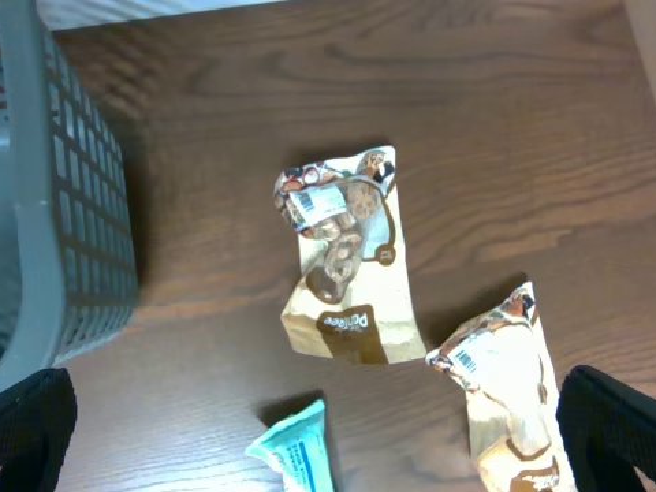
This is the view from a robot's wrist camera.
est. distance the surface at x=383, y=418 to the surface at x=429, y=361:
0.082 m
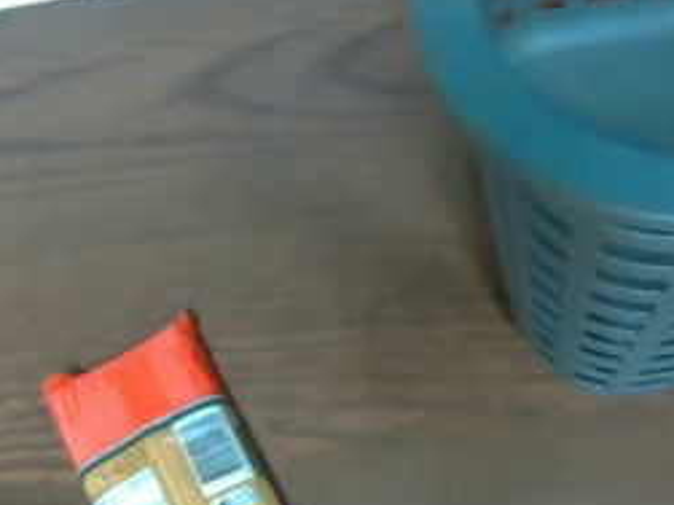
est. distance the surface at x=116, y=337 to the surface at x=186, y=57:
0.202 m
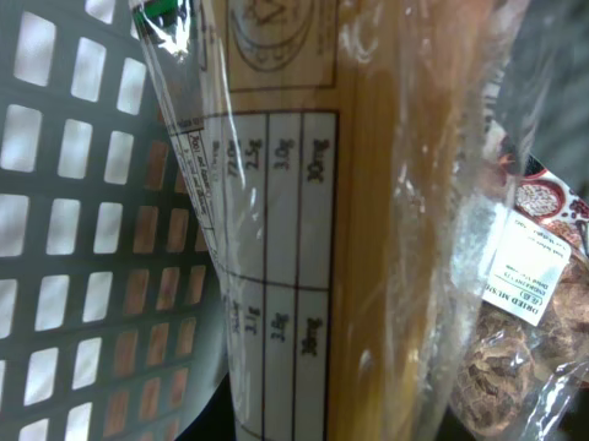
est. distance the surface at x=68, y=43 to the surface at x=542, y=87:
0.233 m
